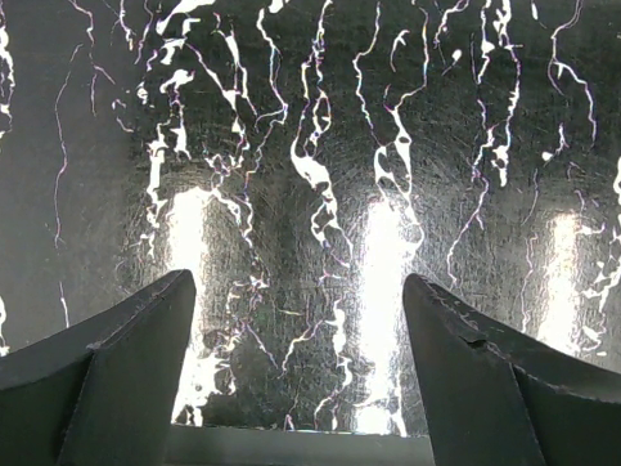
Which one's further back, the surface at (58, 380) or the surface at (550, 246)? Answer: the surface at (550, 246)
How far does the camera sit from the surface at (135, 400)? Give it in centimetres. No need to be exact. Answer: 10 centimetres
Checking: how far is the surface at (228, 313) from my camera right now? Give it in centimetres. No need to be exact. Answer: 33 centimetres
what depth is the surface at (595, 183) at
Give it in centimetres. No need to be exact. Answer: 34 centimetres
